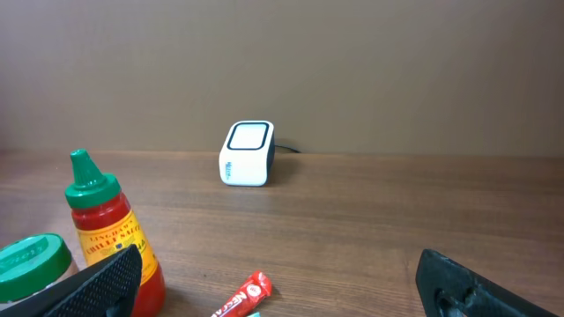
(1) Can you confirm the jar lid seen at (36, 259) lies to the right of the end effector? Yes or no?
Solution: no
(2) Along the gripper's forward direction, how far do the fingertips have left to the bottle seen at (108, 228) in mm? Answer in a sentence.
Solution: In the pointing direction, the distance still to close between the jaws and the bottle seen at (108, 228) is 122 mm.
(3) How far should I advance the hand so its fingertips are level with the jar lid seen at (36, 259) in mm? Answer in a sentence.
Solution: Along where the gripper points, the separation between its tips and the jar lid seen at (36, 259) is 126 mm.
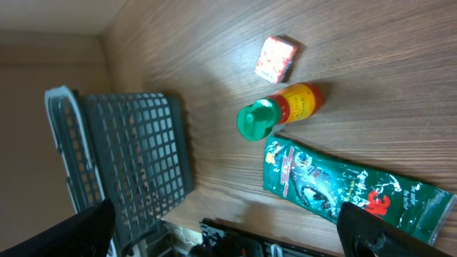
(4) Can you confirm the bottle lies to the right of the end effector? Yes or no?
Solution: yes
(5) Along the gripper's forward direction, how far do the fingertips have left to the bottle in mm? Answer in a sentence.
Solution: In the pointing direction, the distance still to close between the jaws and the bottle is 230 mm.
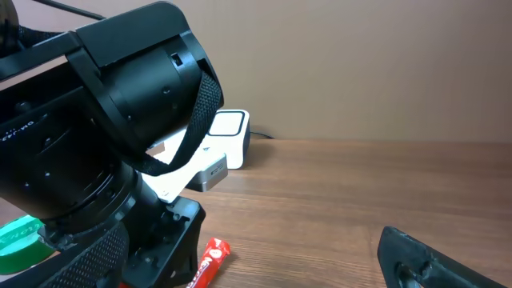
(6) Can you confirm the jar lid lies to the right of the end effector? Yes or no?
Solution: no
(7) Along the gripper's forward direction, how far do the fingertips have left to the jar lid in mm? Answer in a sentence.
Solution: In the pointing direction, the distance still to close between the jaws and the jar lid is 109 mm.
